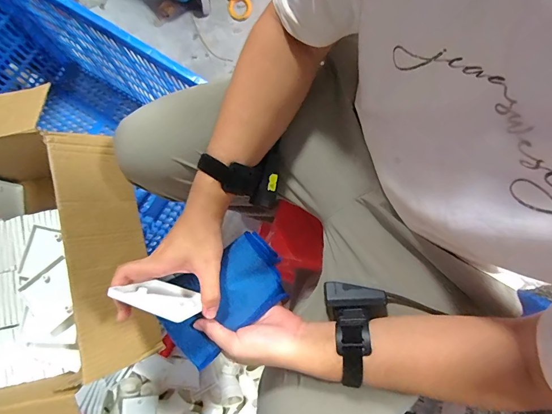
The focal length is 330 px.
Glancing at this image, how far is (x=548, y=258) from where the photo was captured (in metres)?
0.250

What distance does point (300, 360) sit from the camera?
34.9cm

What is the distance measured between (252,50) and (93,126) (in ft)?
3.028

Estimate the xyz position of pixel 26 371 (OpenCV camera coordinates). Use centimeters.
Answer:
(-37.3, 24.7, 49.8)

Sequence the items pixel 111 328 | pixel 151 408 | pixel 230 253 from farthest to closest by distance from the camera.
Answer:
pixel 151 408, pixel 111 328, pixel 230 253

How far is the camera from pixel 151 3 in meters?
1.181

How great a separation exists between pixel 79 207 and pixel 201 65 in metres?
0.821

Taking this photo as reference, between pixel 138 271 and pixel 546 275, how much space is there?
0.375 metres

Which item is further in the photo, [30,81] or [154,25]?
[154,25]

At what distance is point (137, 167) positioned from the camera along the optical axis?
43.6cm

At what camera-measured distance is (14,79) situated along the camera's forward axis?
3.186 feet

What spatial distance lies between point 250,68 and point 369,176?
0.190 metres

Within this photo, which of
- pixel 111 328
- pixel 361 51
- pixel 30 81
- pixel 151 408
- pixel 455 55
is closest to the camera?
pixel 455 55

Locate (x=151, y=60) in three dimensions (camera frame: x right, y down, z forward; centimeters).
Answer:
(-26.5, -31.1, 70.6)

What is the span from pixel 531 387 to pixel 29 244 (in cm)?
66.2

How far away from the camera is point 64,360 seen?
1.640 ft

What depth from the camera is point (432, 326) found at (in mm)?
345

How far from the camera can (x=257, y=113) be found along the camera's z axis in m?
0.364

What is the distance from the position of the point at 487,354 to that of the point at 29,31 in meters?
1.220

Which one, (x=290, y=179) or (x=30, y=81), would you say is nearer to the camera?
(x=290, y=179)

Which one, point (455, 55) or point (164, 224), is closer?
point (455, 55)

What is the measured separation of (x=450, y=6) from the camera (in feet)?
0.708

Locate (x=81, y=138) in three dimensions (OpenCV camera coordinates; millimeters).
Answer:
(-295, -104, 504)
